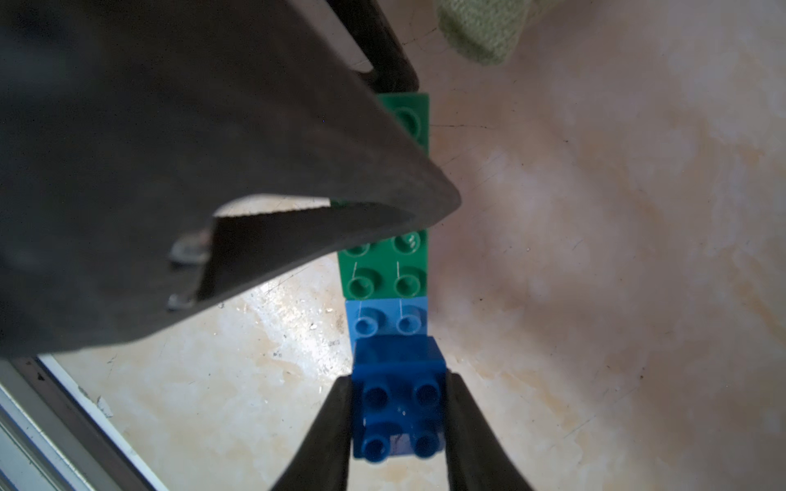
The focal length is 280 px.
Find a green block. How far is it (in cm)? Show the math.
Position in the image: (383, 268)
Endpoints: (340, 275), (427, 262)
Apparent size = √((427 - 340)² + (275 - 262)²) = 88 px
True size ≈ 3.4 cm
Depth = focal length × true size / apparent size = 280 × 3.4 / 88 = 10.8 cm
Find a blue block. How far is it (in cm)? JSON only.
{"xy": [399, 367], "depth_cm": 9.3}
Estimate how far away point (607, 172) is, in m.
0.180
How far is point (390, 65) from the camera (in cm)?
9.1
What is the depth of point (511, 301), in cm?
18.3
